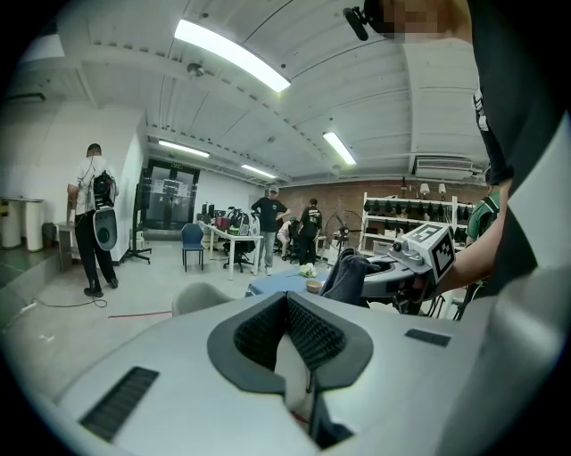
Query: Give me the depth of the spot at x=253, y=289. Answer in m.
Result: 0.835 m or so.
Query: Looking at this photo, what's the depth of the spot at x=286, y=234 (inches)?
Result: I'd estimate 153.4 in.
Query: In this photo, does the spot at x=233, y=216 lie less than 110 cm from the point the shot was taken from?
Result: no
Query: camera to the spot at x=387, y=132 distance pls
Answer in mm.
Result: Estimated at 1849 mm.
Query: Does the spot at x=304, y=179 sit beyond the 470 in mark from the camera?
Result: no
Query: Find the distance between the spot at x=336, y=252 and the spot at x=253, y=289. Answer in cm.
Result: About 328.1 cm apart.
